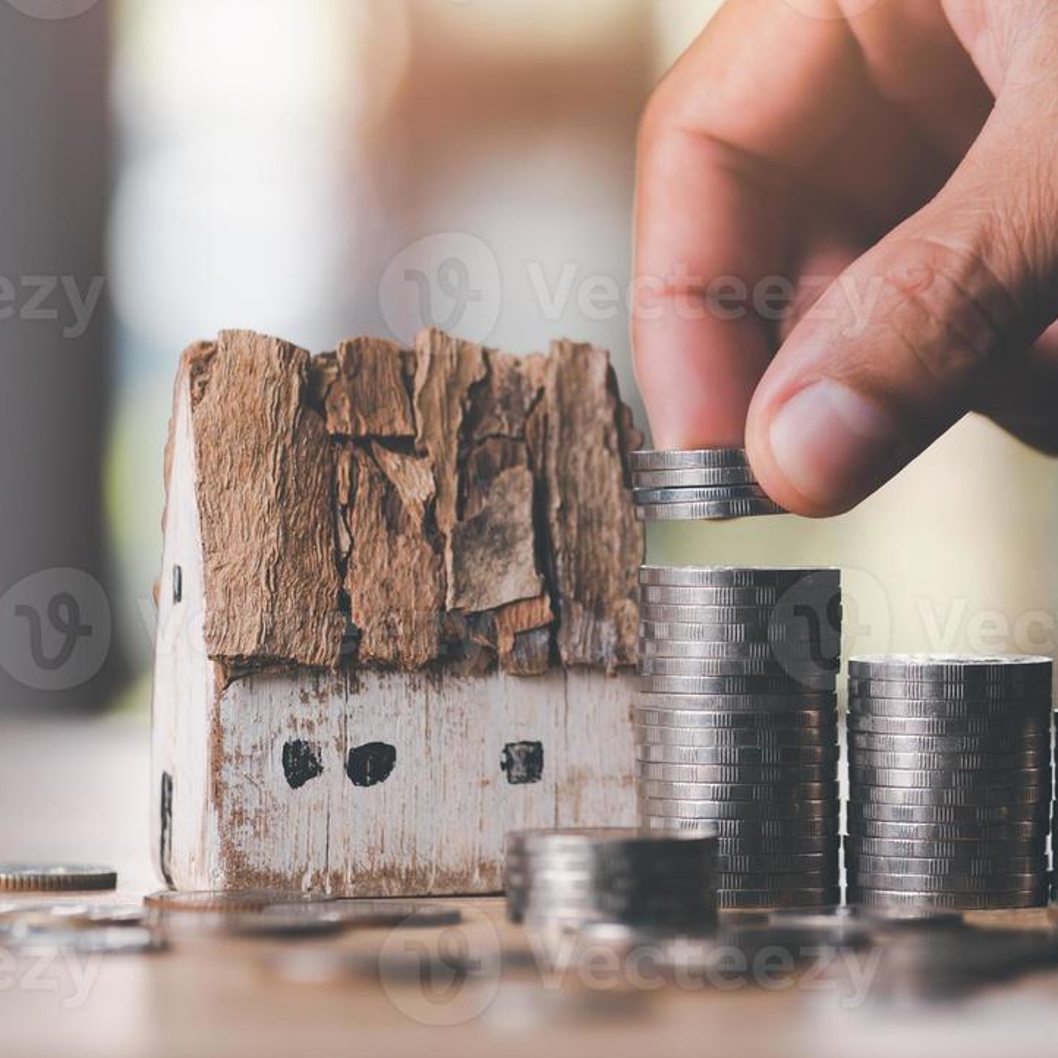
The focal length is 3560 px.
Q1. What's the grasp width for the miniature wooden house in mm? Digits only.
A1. 58

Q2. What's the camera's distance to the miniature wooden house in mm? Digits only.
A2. 432

